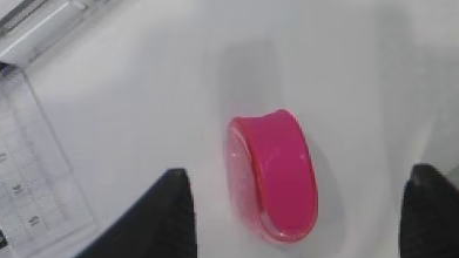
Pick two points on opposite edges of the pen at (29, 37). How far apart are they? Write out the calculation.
Physical size ≈ 1.5 cm
Opposite edges: (10, 12), (41, 52)
Size in pixels = √((41 - 10)² + (52 - 12)²) = 51 px
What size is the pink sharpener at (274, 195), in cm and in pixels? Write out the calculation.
Physical size ≈ 3.8 cm
Opposite edges: (261, 116), (282, 242)
Size in pixels = √((282 - 261)² + (242 - 116)²) = 128 px
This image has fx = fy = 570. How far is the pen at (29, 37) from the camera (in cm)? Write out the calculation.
Depth = focal length · physical size / size in pixels = 570 · 1.5 / 51 = 16.8 cm
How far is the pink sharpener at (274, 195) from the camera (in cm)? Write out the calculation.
Depth = focal length · physical size / size in pixels = 570 · 3.8 / 128 = 16.9 cm
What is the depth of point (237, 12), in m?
0.202
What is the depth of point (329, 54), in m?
0.212
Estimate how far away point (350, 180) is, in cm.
21.0
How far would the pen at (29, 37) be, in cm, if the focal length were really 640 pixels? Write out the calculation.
Depth = focal length · physical size / size in pixels = 640 · 1.5 / 51 = 18.8 cm
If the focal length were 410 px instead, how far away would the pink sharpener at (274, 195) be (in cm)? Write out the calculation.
Depth = focal length · physical size / size in pixels = 410 · 3.8 / 128 = 12.2 cm
